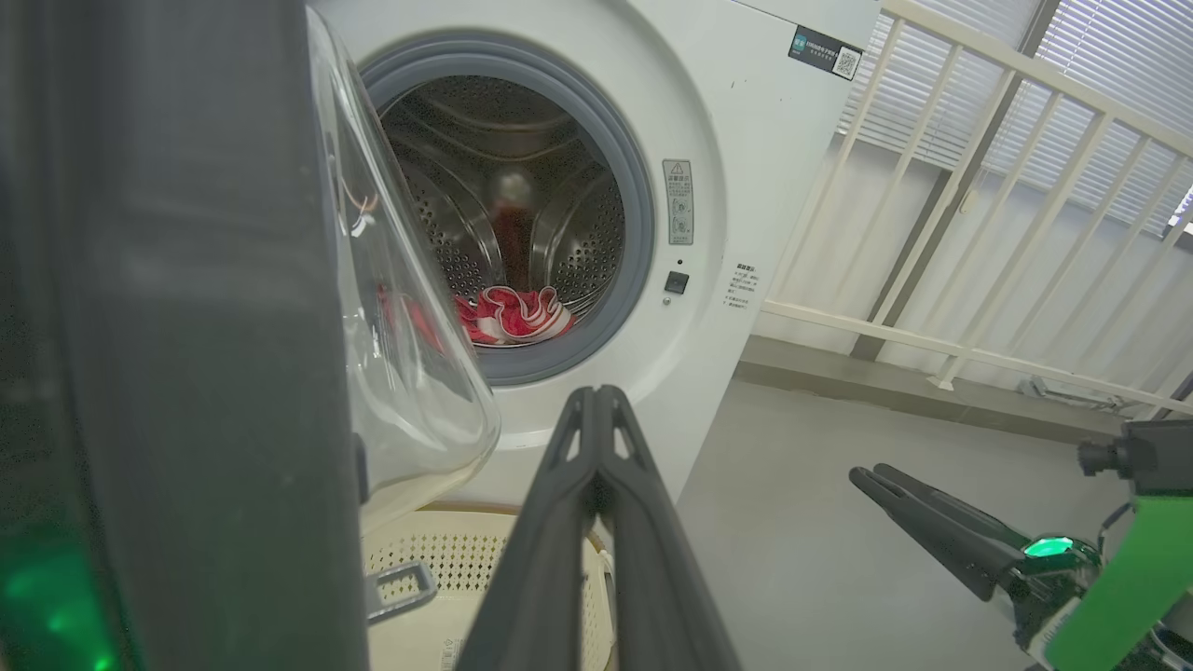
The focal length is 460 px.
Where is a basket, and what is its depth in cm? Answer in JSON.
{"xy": [449, 539], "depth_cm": 57.2}
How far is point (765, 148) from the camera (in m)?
0.405
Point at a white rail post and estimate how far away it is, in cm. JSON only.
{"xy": [954, 52], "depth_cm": 98.4}
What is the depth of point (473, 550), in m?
0.583
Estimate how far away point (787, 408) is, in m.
1.199
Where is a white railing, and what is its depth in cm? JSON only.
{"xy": [963, 350], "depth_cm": 130.8}
